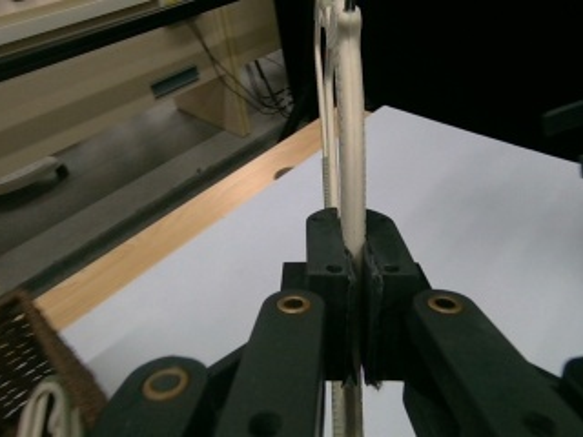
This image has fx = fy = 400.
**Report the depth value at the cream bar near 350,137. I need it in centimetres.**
8.7 cm

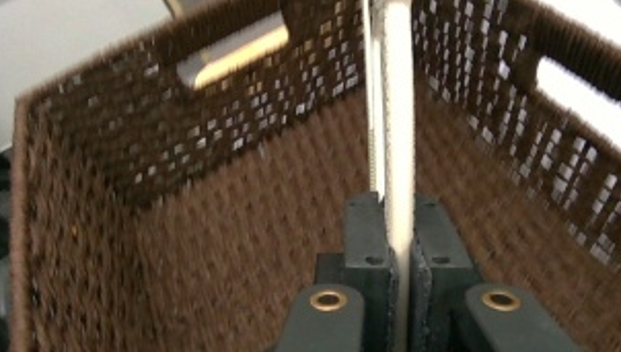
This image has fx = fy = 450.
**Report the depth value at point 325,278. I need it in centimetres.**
8.4 cm

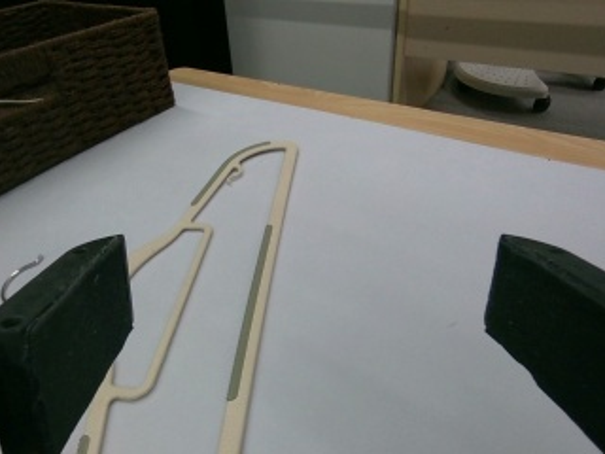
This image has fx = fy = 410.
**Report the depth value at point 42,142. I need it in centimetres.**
41.4 cm

